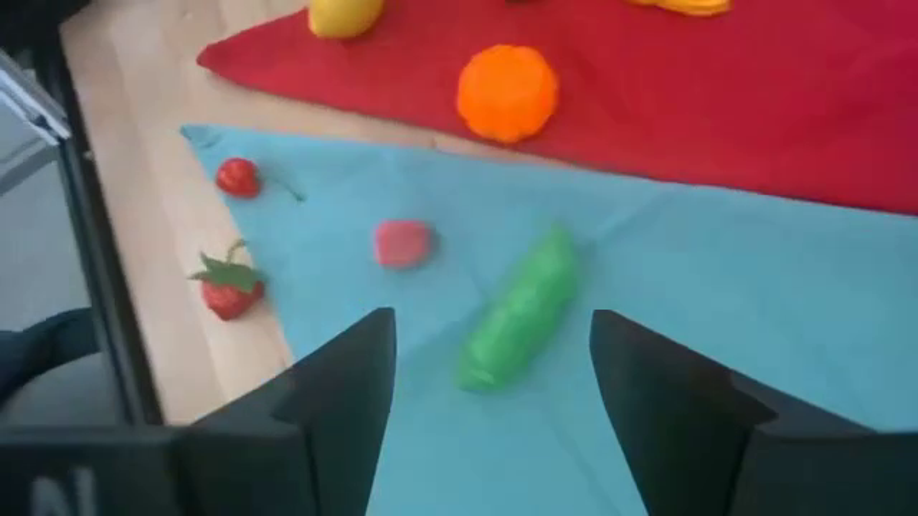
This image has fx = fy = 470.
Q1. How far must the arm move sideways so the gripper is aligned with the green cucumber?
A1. 2.1 cm right

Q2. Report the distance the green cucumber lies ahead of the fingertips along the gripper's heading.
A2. 10.1 cm

